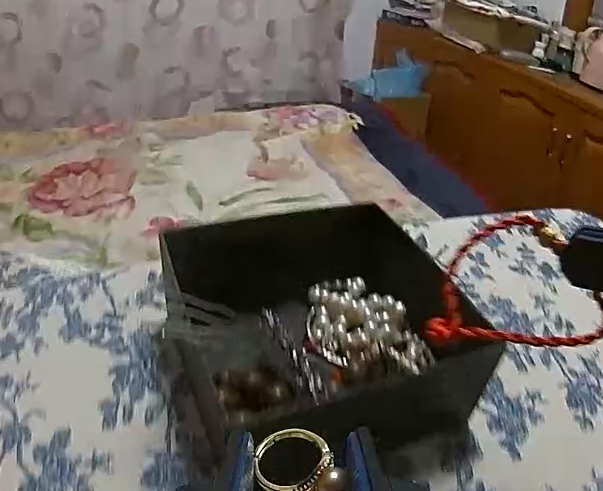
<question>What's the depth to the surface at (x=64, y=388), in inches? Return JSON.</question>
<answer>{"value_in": 9.1}</answer>
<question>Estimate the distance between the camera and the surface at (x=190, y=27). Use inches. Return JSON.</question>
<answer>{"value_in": 74.7}</answer>
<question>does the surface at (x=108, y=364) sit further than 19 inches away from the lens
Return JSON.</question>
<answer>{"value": false}</answer>
